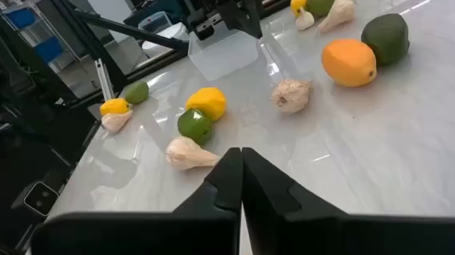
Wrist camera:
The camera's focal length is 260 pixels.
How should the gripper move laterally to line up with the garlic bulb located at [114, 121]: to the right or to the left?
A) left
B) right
A) left
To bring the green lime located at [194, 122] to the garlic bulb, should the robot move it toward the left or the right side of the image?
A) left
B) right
A) left
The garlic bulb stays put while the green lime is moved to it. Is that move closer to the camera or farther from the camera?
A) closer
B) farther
B) farther
